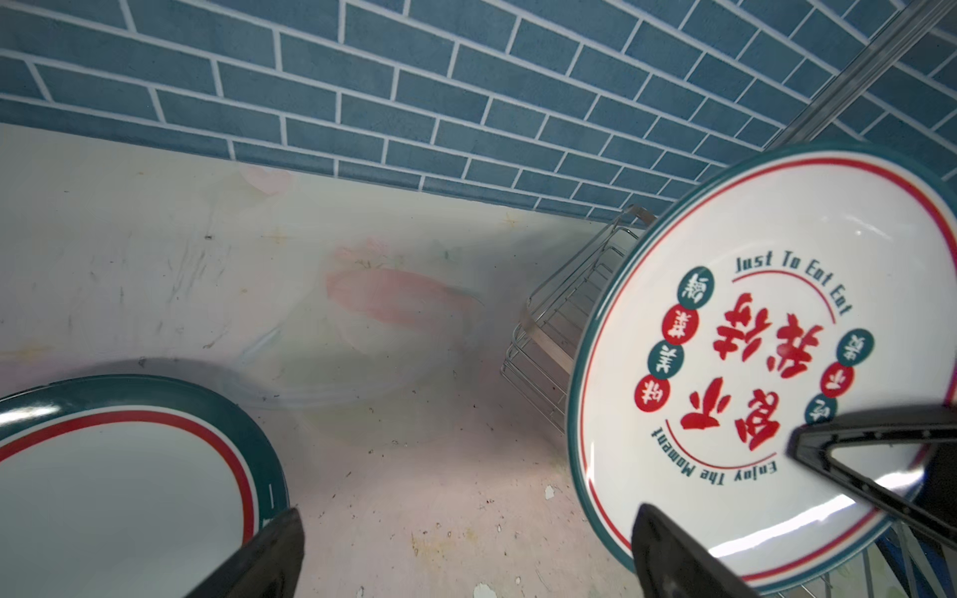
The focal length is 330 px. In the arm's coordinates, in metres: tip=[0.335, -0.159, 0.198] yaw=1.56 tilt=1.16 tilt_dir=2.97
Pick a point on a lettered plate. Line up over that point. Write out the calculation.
Lettered plate: at (750, 363)
Where the gripper would land: (368, 575)
Gap right in the image ≈ 0.139 m
Gap up in the image ≈ 0.066 m
Image right, in the arm's axes = (cos(yaw), sin(yaw)) = (cos(1.56), sin(1.56)) = (0.011, 1.000)
Image up, in the arm's axes = (-sin(yaw), cos(yaw)) = (-1.000, 0.011)
Move = gap right × image right + gap up × image up = 0.139 × (0.011, 1.000) + 0.066 × (-1.000, 0.011) = (-0.064, 0.140) m
New position = tip + move = (0.335, -0.159) + (-0.064, 0.140) = (0.271, -0.019) m
Distance to move = √((-0.064)² + 0.140²) = 0.154 m
Already lined up (within 0.02 m)? 0.154 ≥ 0.02, so no
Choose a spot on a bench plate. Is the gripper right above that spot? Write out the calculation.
Bench plate: at (103, 492)
Where the gripper would land: (368, 575)
Gap right in the image ≈ -0.163 m
Gap up in the image ≈ 0.036 m
Image right, in the arm's axes = (cos(yaw), sin(yaw)) = (cos(1.56), sin(1.56)) = (0.011, 1.000)
Image up, in the arm's axes = (-sin(yaw), cos(yaw)) = (-1.000, 0.011)
Move = gap right × image right + gap up × image up = -0.163 × (0.011, 1.000) + 0.036 × (-1.000, 0.011) = (-0.038, -0.163) m
New position = tip + move = (0.335, -0.159) + (-0.038, -0.163) = (0.297, -0.322) m
Distance to move = √((-0.038)² + (-0.163)²) = 0.167 m
Lined up (within 0.02 m)? 0.167 ≥ 0.02, so no
